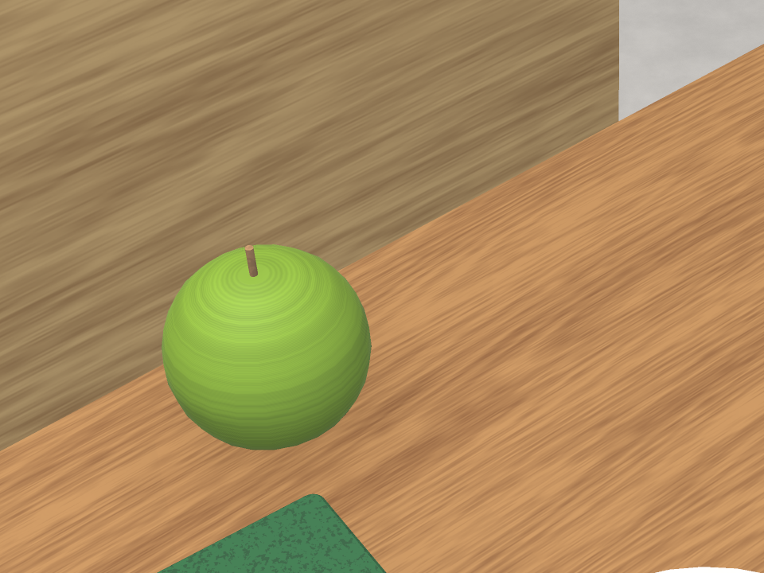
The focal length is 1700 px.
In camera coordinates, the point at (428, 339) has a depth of 0.561 meters.
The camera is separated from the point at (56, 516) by 0.516 meters.
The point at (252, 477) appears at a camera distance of 0.521 meters.
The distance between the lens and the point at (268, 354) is 0.490 meters.
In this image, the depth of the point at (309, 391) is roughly 0.496 meters.
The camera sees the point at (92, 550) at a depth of 0.504 meters.
